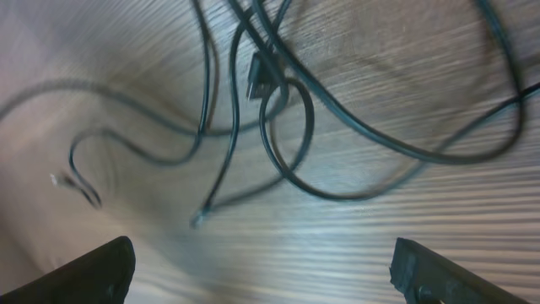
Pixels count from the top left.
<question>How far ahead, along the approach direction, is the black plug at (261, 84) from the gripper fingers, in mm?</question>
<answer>97 mm</answer>
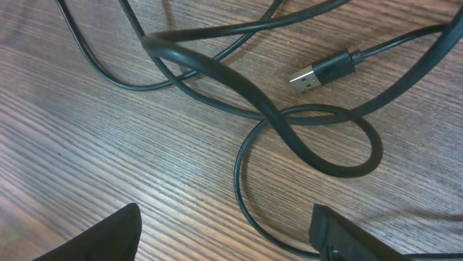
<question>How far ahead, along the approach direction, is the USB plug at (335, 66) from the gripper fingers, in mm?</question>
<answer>43 mm</answer>
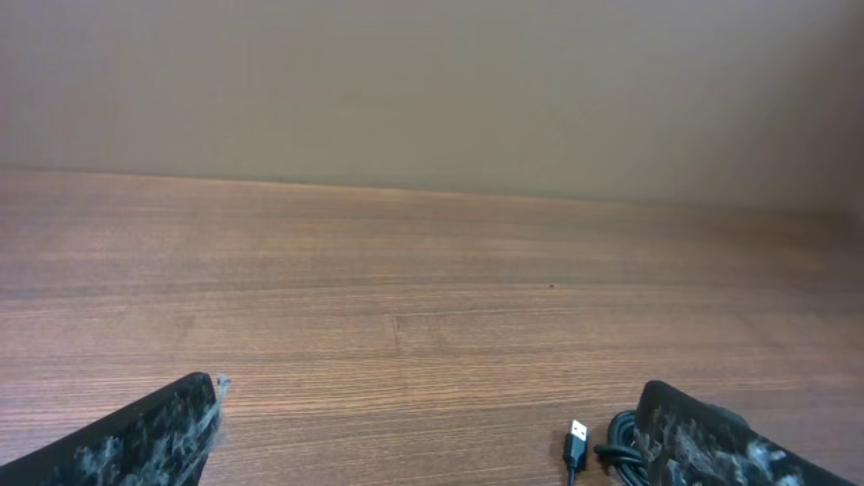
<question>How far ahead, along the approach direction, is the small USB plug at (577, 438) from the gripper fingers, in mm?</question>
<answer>133 mm</answer>
